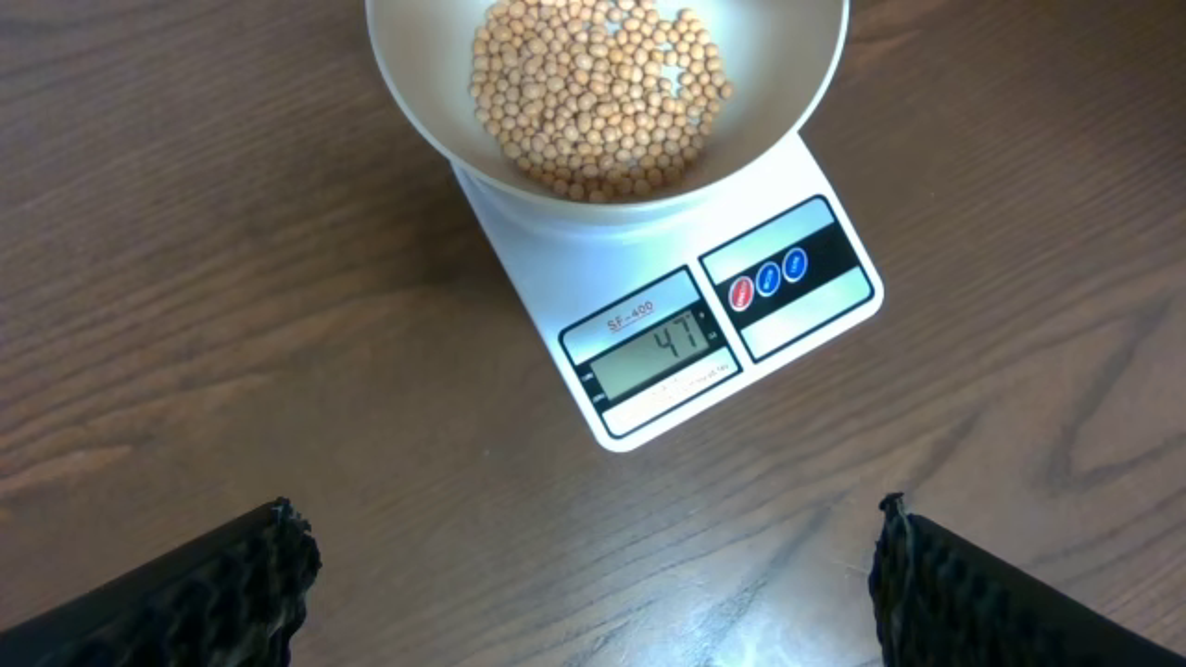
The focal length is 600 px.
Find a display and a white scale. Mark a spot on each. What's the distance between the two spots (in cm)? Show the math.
Display: at (673, 343), depth: about 27.2 cm
White scale: at (681, 302), depth: about 27.3 cm
Difference across the image: about 1.9 cm
Depth difference = 27.3 - 27.2 = 0.1 cm
Distance = sqrt(difference across the image^2 + depth difference^2) = sqrt(1.9^2 + 0.1^2) = 1.9 cm
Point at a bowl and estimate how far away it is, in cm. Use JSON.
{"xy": [781, 36], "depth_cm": 23.6}
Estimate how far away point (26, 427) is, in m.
0.28
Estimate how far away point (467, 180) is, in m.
0.28
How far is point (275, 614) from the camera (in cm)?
9.1
